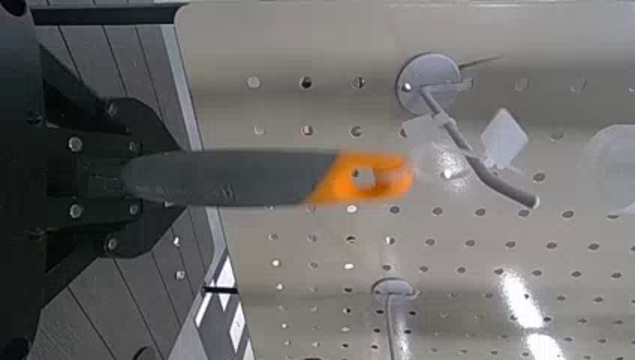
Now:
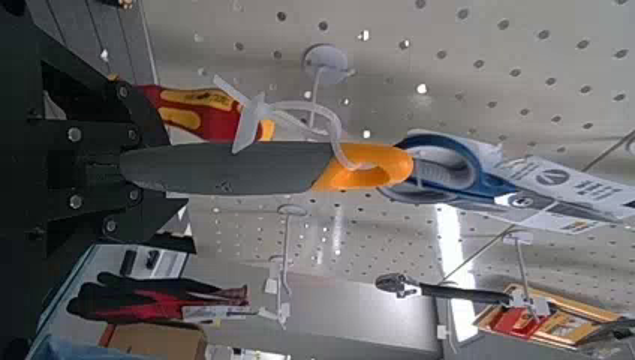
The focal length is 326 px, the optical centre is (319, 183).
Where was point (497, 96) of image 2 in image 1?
[565, 291]
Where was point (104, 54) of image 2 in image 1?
[175, 240]
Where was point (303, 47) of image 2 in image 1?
[371, 281]
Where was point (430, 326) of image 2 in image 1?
out of view
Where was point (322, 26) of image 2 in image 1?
[386, 267]
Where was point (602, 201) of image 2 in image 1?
out of view
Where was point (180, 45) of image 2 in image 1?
[264, 293]
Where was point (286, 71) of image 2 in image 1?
[357, 298]
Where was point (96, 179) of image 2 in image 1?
on the gripper
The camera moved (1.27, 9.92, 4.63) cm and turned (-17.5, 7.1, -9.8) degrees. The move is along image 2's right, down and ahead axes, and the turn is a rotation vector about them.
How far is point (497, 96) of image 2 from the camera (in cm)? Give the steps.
Match in image 1: (565, 291)
Lens distortion: small
Without the rotation = (565, 291) rotated by (17.5, -7.1, 9.8) degrees = (483, 215)
Parallax in y = 215 - 96 = 119 px
Pixels from centre = 215 - 183 = 32 px
Depth = (focal length × move down - pixels from centre × move ahead) / parallax = (326 × 9.92 - 32 × 4.63) / 119 = (3233.92 - 148.16) / 119 = 3085.76 / 119 = 25.9 cm
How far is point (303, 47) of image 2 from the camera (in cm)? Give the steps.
Match in image 1: (371, 281)
Lens distortion: small
Without the rotation = (371, 281) rotated by (17.5, -7.1, 9.8) degrees = (320, 182)
Parallax in y = 182 - 47 = 135 px
Pixels from centre = 182 - 183 = -1 px
Depth = (focal length × move down - pixels from centre × move ahead) / parallax = (326 × 9.92 - (-1) × 4.63) / 135 = (3233.92 - (-4.63)) / 135 = 3238.55 / 135 = 24.0 cm
